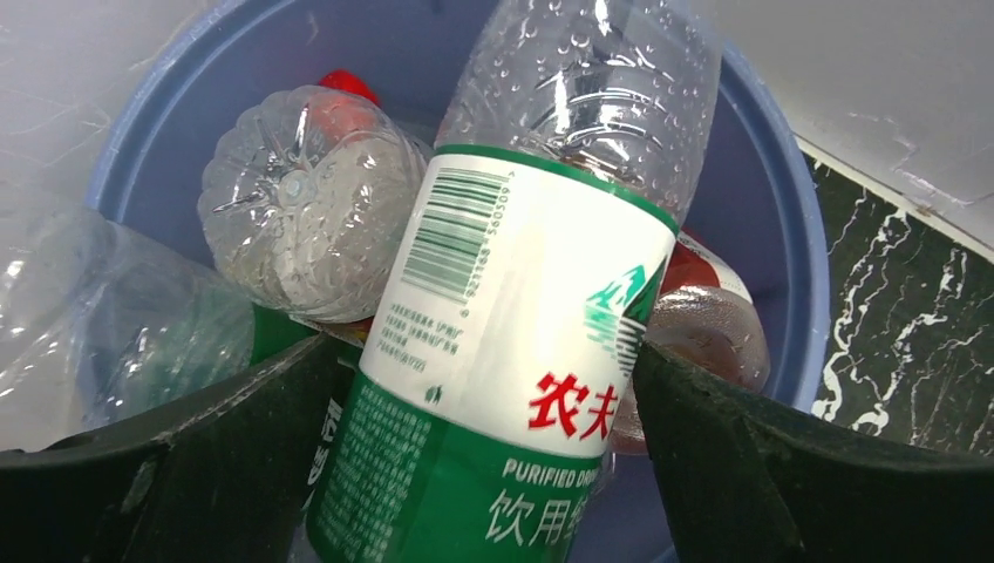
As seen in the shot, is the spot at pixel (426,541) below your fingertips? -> Yes.
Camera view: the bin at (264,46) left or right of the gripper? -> From what I can see, left.
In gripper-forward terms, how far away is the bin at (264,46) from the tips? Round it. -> 0.11 meters ahead.
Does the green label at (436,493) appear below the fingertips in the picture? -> Yes.
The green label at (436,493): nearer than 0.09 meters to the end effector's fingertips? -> Yes
